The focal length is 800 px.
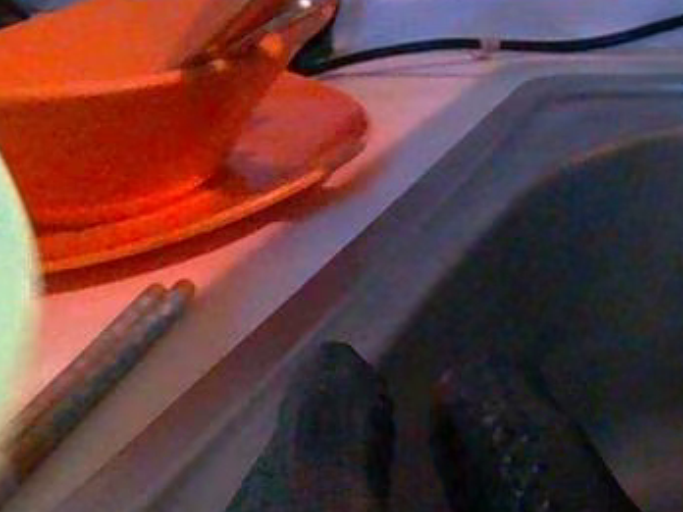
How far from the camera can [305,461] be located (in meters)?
0.073

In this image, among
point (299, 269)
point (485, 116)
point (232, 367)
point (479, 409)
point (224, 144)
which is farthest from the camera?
point (485, 116)

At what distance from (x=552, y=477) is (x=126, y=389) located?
6.40 inches

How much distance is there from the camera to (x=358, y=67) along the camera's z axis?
0.478 m

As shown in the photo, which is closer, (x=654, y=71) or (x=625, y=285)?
(x=625, y=285)

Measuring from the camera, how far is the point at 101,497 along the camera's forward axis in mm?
168

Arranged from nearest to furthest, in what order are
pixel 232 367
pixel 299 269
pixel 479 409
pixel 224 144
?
pixel 479 409 → pixel 232 367 → pixel 299 269 → pixel 224 144

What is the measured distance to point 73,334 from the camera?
24.3cm

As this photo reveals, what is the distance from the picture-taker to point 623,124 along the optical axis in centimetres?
33.8

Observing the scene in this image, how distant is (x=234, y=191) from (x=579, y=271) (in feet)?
0.458

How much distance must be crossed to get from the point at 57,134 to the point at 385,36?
0.269 metres

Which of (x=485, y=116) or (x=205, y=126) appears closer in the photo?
(x=205, y=126)

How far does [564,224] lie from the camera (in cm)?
30.9

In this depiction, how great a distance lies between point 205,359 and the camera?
0.712 ft

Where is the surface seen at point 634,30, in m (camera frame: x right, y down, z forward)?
(0.153, -0.117, 0.419)

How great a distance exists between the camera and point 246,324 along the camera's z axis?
0.231m

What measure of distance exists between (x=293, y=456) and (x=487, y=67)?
39.5 cm

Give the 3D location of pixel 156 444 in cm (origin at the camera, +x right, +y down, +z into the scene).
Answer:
(-4.4, 4.4, 18.3)

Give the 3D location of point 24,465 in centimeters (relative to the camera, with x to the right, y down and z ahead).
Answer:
(-7.5, 5.0, 18.5)

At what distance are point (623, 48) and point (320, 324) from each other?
0.286 meters

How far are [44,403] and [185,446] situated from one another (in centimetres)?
4.8

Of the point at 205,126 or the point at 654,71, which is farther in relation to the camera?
the point at 654,71

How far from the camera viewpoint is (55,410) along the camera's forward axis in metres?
0.201
